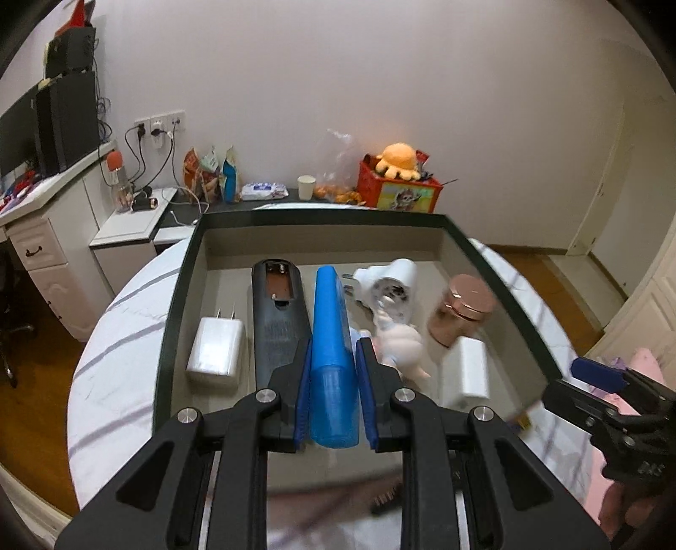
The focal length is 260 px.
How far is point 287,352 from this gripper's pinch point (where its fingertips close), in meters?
0.05

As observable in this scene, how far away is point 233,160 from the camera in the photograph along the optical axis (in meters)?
0.94

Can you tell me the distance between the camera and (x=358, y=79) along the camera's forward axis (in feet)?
2.77

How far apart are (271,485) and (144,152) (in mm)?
1242

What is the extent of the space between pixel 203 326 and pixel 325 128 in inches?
40.96

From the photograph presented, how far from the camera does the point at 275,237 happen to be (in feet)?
0.86

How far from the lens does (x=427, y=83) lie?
882 mm

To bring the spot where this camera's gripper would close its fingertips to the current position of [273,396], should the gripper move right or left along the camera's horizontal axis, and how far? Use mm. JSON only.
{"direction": "left", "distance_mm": 18}

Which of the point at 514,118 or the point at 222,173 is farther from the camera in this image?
the point at 514,118

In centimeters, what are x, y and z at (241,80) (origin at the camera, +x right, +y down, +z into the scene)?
(-35.5, -77.6, 75.6)

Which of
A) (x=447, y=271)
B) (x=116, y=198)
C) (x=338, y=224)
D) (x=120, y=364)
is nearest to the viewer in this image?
(x=120, y=364)

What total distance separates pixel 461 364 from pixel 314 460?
12.0cm

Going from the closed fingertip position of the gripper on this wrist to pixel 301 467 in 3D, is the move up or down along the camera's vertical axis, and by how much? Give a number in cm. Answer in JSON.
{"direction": "down", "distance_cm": 8.7}

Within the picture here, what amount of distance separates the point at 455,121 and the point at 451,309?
126.4 centimetres

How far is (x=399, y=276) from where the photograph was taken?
0.650 ft

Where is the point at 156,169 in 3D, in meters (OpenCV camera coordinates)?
(-0.780, -0.485, 0.887)

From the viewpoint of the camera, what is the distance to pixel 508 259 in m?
1.78

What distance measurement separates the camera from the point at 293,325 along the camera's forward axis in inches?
7.32

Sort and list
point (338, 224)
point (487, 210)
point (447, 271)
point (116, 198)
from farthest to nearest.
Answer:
point (487, 210)
point (116, 198)
point (447, 271)
point (338, 224)

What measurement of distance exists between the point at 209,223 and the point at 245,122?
900 mm

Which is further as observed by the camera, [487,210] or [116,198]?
[487,210]

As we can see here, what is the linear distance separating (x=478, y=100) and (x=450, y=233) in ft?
4.07

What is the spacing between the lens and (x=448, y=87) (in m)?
0.90

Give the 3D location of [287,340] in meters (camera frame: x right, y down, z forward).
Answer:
(-0.031, 0.043, 0.175)

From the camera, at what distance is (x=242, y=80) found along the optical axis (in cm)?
75.9

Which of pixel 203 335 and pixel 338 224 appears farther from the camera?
pixel 338 224

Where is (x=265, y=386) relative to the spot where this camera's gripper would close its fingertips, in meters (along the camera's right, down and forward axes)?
(-0.040, 0.030, 0.015)
